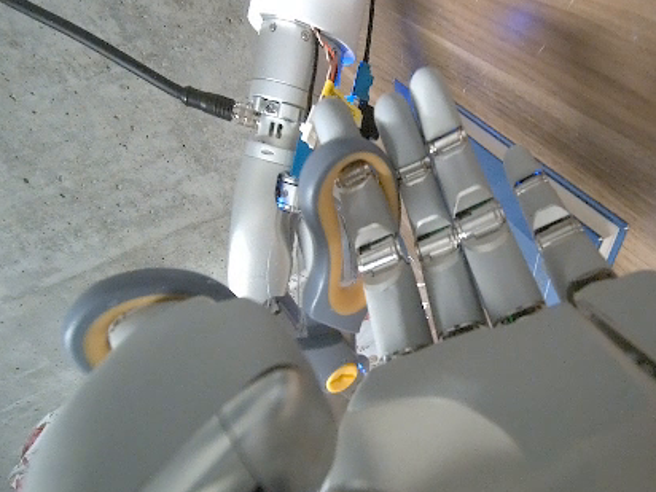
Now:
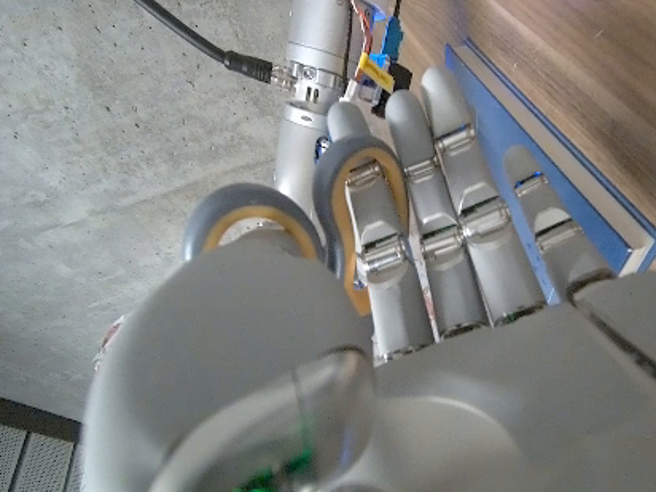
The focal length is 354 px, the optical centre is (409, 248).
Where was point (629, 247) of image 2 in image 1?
[599, 236]
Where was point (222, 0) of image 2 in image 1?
[155, 61]
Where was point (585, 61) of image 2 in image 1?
[531, 76]
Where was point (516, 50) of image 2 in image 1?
[464, 76]
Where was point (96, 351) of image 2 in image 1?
[12, 463]
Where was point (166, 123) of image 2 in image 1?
[96, 190]
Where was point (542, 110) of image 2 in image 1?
[495, 128]
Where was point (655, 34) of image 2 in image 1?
[592, 42]
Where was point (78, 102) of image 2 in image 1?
out of view
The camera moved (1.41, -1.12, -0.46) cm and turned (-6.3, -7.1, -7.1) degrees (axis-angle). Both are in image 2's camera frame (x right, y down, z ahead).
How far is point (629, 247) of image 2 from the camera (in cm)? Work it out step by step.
Same point in image 1: (599, 236)
Lens distortion: small
With the camera's turn undone = (599, 236) rotated by (6.3, 7.1, 7.1) degrees = (664, 223)
Shift in x = 664 − 629 = 35 px
Pixels from centre = 664 − 409 = 255 px
Depth = (focal length × move right − pixels from centre × move ahead) ÷ shift = (354 × 1.41 − 255 × (-0.46)) ÷ 35 = (499.14 − (-117.3)) ÷ 35 = 616.44 ÷ 35 = 17.6 cm
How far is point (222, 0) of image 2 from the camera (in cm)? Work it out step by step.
Same point in image 1: (155, 61)
Lens distortion: small, but non-square pixels can throw off triangulation
Depth ≈ 69.1 cm
